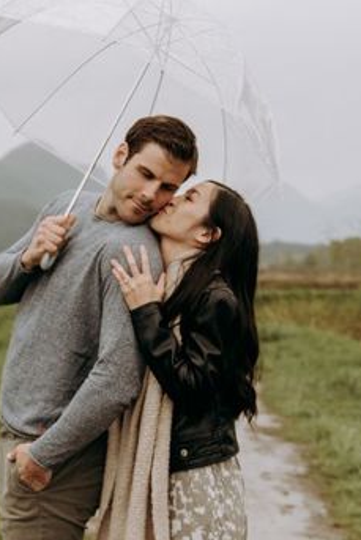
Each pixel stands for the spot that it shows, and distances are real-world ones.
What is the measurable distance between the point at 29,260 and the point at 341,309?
28.2 metres

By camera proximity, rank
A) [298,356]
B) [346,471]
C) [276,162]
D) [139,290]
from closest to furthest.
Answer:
[139,290] < [276,162] < [346,471] < [298,356]

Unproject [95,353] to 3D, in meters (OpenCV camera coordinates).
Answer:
(-0.25, 0.25, 2.99)

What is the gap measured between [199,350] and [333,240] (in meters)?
27.7

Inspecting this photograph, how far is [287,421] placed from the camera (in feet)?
40.1

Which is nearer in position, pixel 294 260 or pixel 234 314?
pixel 234 314

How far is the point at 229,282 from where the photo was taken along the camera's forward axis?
303cm

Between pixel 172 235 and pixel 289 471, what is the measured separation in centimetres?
667

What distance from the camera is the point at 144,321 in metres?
2.82

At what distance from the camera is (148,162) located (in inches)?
115

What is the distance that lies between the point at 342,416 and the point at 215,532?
366 inches

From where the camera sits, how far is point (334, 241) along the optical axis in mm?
30213

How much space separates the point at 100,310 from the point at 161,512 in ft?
1.96

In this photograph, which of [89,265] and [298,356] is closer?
[89,265]

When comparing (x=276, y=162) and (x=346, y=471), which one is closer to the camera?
(x=276, y=162)

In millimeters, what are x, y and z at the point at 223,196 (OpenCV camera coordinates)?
(129, -226, 3052)

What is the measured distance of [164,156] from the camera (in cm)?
292

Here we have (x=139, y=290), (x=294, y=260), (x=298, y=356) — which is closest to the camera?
(x=139, y=290)

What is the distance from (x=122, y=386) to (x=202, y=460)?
0.38 meters

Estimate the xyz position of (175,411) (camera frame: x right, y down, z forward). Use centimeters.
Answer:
(-2, 41, 296)

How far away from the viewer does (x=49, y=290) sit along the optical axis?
297 centimetres

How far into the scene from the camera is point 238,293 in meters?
3.05

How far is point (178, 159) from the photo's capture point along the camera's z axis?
116 inches
